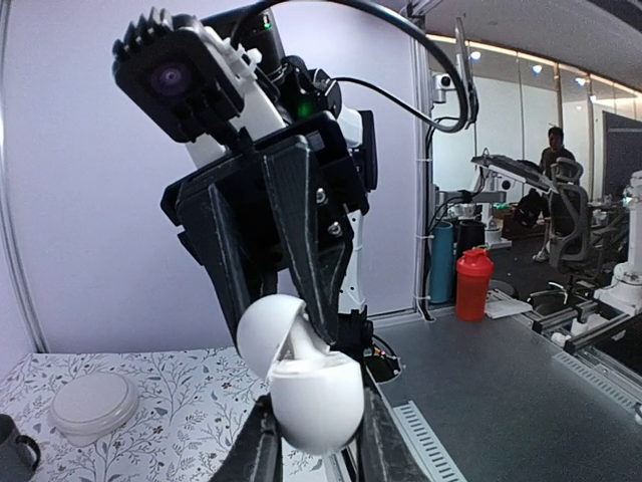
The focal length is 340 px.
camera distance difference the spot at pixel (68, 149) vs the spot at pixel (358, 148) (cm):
12
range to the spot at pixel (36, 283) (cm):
66
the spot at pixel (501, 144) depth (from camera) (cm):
373
